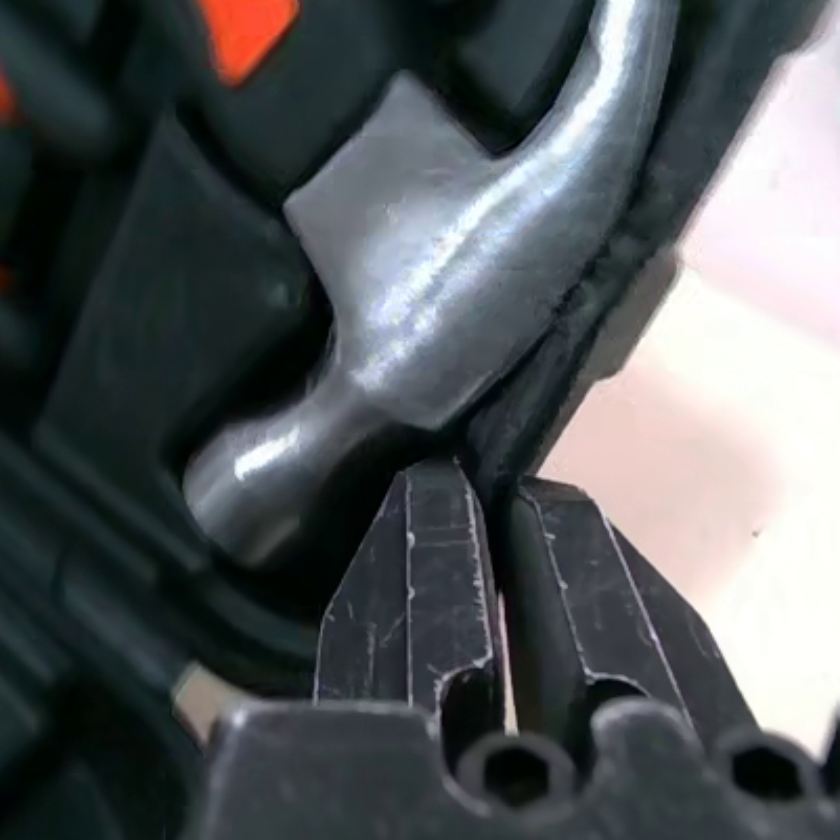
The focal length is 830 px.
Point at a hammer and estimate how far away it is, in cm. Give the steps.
Pixel: (476, 264)
Opposite edges: (335, 154), (538, 335)
Apparent span = sqrt((538 - 335)**2 + (335 - 154)**2) = 272 px
Physical span ~ 3.4 cm
Depth = focal length * physical span / apparent span = 830 * 3.4 / 272 = 10.4 cm
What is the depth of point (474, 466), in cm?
10.5
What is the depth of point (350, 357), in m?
0.104
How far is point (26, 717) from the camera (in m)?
0.129
